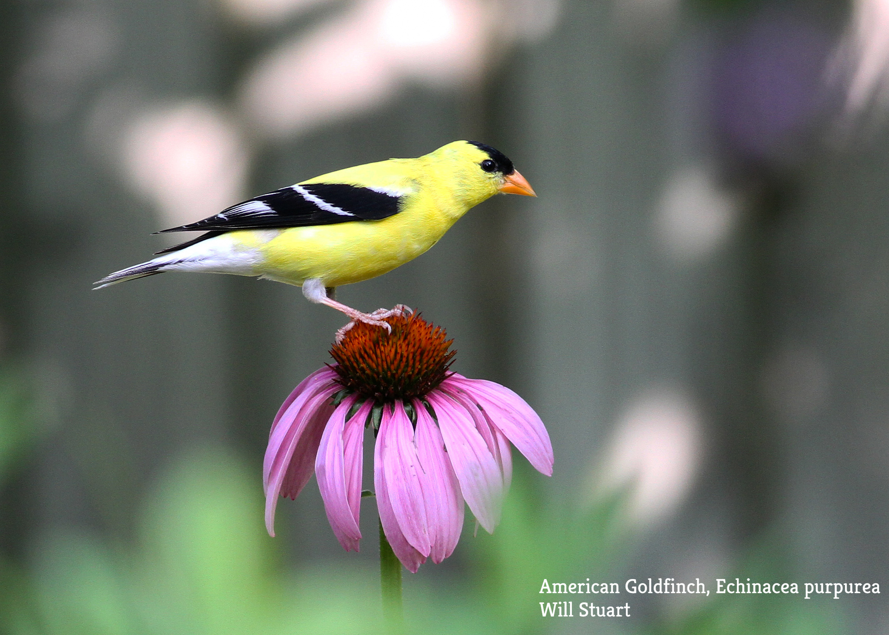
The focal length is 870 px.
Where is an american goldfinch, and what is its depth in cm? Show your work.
Location: (340, 223)
Opposite edges: (95, 287), (522, 177)
Apparent size = √((522 - 95)² + (287 - 177)²) = 441 px
Real size ≈ 12.0 cm
Distance = focal length · real size / apparent size = 870 · 12.0 / 441 = 23.7 cm
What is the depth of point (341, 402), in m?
0.22
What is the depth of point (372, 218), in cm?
23.3
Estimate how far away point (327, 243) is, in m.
0.23
